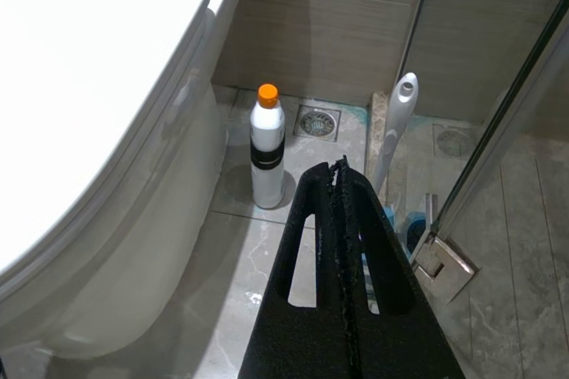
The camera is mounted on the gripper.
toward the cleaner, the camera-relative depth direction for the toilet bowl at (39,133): farther
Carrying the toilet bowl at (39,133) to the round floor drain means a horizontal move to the right in the frame.
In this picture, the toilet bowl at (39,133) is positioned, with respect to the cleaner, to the left.
